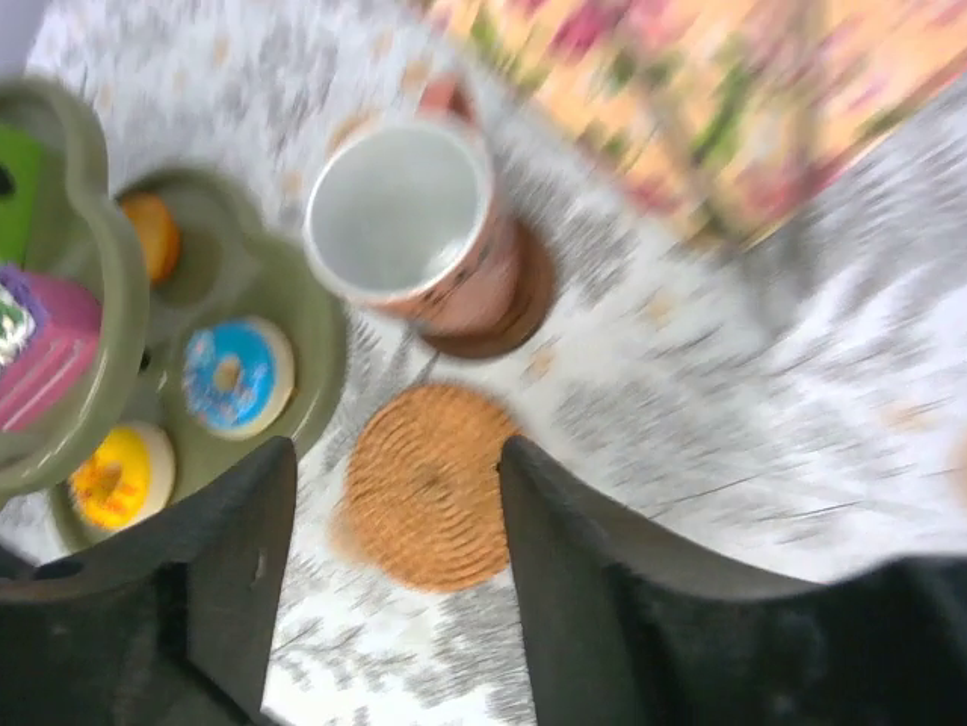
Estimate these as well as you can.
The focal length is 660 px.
If I draw an arrow from the gripper to the pink cake, does it point right or left?
=> Left
If this image is rotated 90 degrees clockwise, would the pink cake end up above or below the gripper?
=> Above
